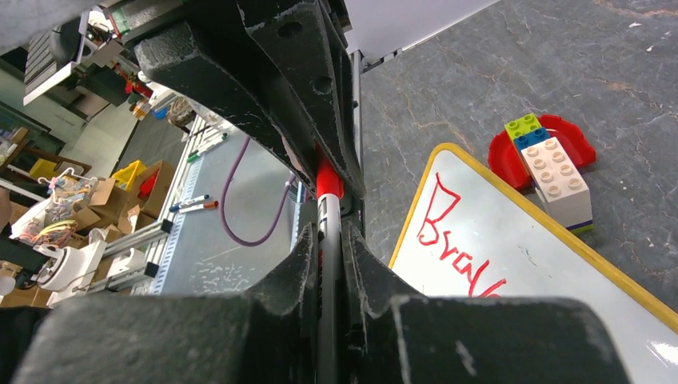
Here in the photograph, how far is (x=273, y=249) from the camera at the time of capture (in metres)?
0.57

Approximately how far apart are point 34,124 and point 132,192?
2640mm

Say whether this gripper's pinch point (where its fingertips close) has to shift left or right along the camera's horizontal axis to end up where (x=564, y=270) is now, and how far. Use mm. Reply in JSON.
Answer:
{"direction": "right", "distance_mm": 132}

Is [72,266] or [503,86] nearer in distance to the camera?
[503,86]

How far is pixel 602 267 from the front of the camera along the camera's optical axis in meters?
0.18

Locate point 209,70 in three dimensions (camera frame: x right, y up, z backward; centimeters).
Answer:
(-4.2, 4.0, -11.3)

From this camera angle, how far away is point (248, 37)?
125 millimetres

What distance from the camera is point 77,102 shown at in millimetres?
4694

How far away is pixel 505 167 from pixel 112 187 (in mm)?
2968

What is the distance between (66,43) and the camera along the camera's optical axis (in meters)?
0.59

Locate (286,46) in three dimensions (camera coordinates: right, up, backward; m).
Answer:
(-0.016, 0.048, -0.112)

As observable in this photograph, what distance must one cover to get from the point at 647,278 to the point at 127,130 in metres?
5.35

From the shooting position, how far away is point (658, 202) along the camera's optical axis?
31.5 centimetres

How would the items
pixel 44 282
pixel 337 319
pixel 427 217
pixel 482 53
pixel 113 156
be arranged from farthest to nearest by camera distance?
1. pixel 113 156
2. pixel 44 282
3. pixel 482 53
4. pixel 427 217
5. pixel 337 319

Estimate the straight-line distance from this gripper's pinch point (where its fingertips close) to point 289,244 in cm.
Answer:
42.3

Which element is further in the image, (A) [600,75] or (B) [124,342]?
(A) [600,75]

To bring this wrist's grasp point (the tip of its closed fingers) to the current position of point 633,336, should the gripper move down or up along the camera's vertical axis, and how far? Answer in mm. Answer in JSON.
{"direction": "down", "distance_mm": 53}

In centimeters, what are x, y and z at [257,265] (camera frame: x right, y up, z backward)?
(-13.4, -12.0, -57.6)

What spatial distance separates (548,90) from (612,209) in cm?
18.1

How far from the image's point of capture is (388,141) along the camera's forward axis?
1.822ft

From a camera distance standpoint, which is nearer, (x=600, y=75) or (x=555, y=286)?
(x=555, y=286)

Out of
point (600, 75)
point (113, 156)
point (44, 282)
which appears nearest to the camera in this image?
point (600, 75)

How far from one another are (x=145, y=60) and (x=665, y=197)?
418mm

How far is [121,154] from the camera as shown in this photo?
4370 millimetres

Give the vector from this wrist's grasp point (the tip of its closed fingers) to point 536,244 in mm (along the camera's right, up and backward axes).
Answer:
(125, -15, -63)

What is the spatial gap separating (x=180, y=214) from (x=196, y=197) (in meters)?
0.06

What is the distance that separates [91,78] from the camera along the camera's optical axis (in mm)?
4357
